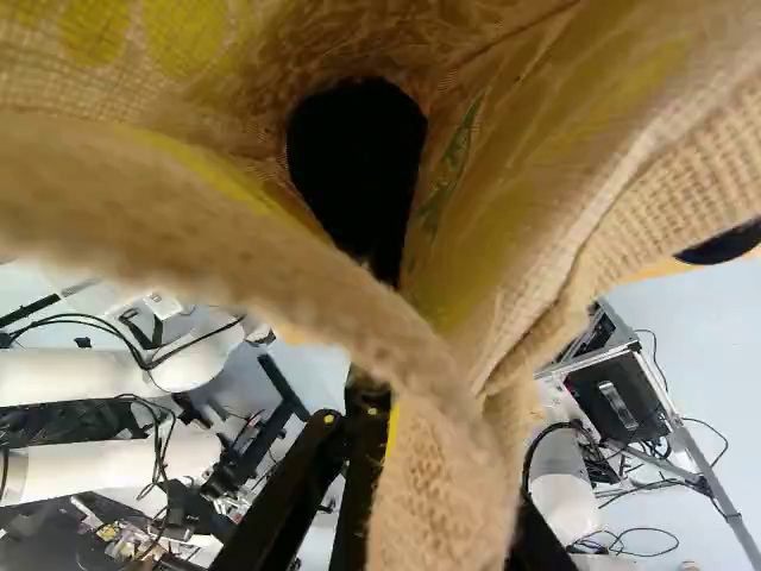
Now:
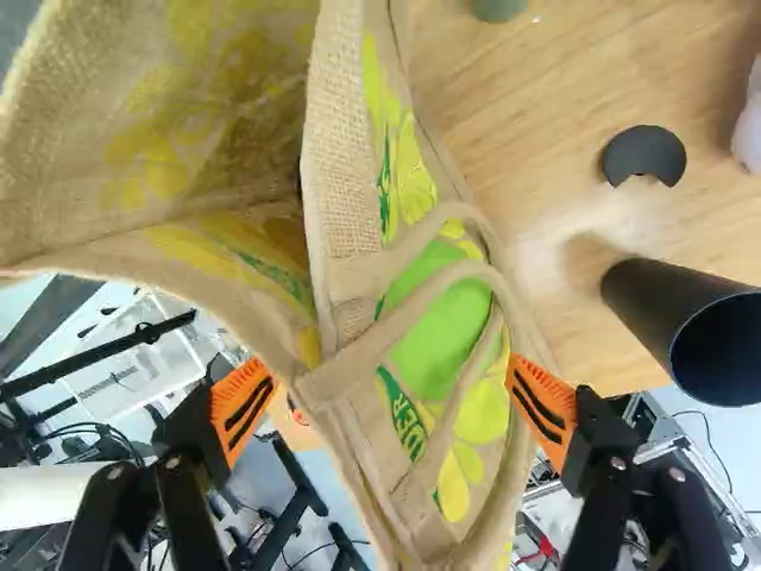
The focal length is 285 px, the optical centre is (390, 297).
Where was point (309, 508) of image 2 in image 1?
[294, 415]
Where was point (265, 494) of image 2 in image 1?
[252, 404]
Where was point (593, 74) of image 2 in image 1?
out of view
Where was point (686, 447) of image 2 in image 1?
[637, 351]
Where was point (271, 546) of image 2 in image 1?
[260, 444]
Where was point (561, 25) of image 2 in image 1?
out of view
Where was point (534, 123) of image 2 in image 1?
out of view
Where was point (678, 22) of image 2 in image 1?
out of view
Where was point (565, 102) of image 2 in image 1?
out of view
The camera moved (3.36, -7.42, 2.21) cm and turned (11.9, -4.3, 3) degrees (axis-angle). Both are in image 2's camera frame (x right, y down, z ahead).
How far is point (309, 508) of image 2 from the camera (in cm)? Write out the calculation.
In image 1: (294, 415)
Lens distortion: small
Without the rotation = (294, 415) rotated by (-11.9, 4.3, -3) degrees = (316, 493)
Disparity in y = 493 - 508 = -15 px
Pixels from centre = 493 - 297 = 196 px
Depth = (focal length × move down - pixels from centre × move ahead) / disparity = (285 × (-7.42) - 196 × 2.21) / (-15) = (-2114.7 - 433.16) / (-15) = -2547.86 / (-15) = 169.9 cm
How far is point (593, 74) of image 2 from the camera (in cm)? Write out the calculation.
In image 1: out of view, so can't triangulate
Depth by eye ≈ 28.3 cm
